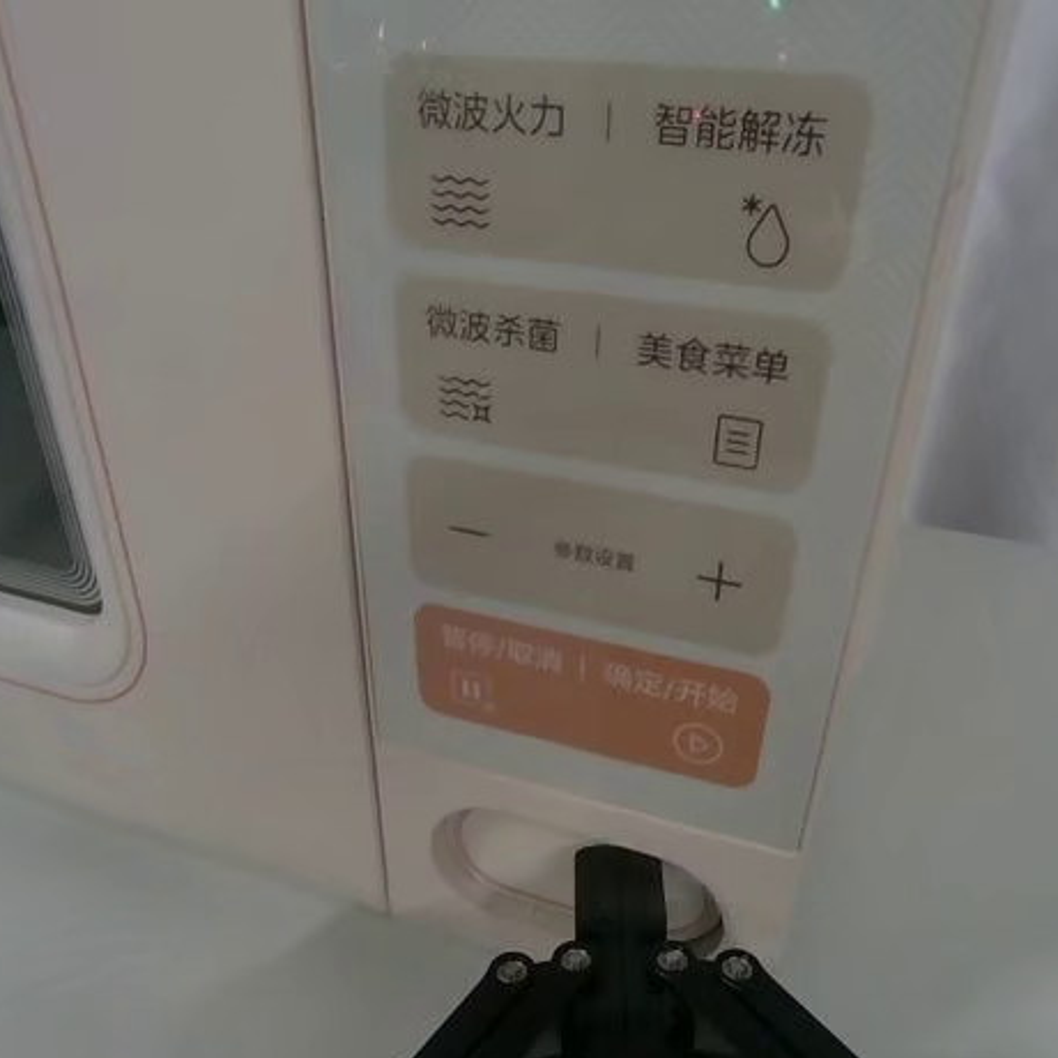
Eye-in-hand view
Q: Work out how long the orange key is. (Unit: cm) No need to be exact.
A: Maybe 6 centimetres.
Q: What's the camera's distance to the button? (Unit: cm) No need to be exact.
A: I'd estimate 17 centimetres.
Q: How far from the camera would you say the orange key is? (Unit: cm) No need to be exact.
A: The depth is 15 centimetres.
